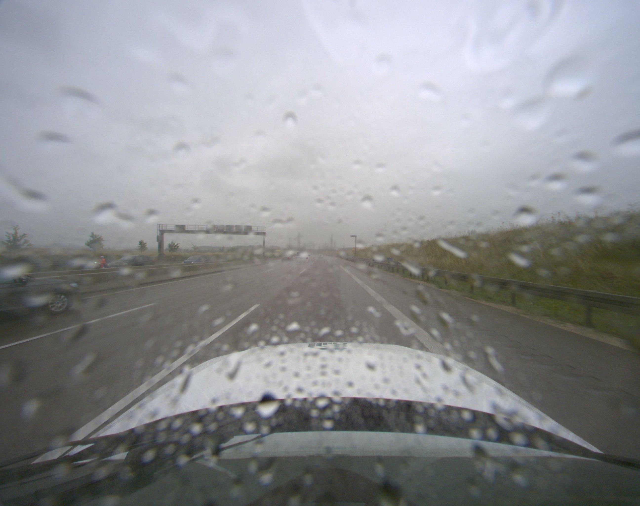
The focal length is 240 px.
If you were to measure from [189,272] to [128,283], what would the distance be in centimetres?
548

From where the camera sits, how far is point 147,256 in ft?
141

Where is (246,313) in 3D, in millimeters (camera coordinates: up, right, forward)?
(-1605, -2068, 6322)

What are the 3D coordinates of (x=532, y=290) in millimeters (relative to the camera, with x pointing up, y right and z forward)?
(-972, 5218, 6003)

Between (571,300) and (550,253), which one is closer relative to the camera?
(571,300)

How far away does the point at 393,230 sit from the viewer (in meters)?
25.0

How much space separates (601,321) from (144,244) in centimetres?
6052

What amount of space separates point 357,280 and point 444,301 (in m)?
6.64

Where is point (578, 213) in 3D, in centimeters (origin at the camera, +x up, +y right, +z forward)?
(201, 1353, 1277)

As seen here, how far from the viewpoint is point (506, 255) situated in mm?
13260

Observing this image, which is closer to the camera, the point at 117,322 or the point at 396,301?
the point at 117,322

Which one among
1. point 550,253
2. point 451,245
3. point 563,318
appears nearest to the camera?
point 563,318

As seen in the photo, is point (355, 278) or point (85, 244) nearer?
point (355, 278)

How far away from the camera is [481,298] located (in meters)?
7.83

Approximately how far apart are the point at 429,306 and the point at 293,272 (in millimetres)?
74112

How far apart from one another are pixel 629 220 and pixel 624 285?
5.14m

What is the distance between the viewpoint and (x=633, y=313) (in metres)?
4.03

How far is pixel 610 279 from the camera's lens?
24.5 ft

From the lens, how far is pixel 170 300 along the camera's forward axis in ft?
27.6

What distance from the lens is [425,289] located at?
9.81 m

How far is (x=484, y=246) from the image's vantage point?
53.4ft

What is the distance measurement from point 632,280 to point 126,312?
14.5 m

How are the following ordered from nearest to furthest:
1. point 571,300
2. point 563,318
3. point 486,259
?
point 571,300 < point 563,318 < point 486,259
